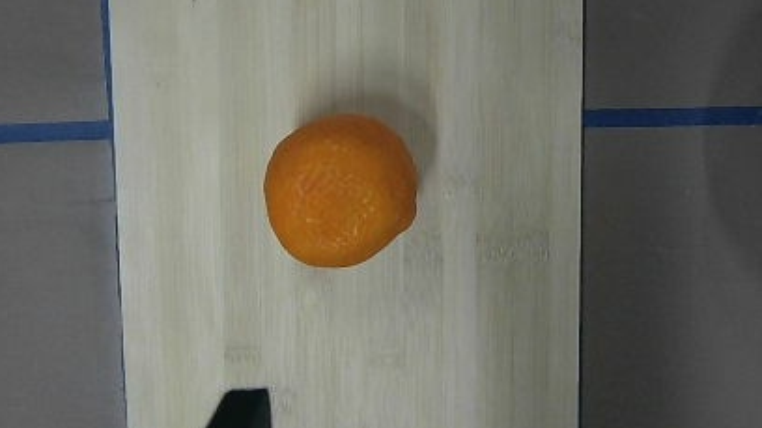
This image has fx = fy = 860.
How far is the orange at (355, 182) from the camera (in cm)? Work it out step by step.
True size: about 7.3 cm
Endpoints: (270, 225), (410, 155)
Size in the image = sqrt((410 - 270)^2 + (225 - 155)^2) = 157 px
Depth = focal length * true size / size in the image = 860 * 7.3 / 157 = 40.0 cm
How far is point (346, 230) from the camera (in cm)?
38.9
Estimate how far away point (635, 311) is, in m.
0.476
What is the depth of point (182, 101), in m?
0.448
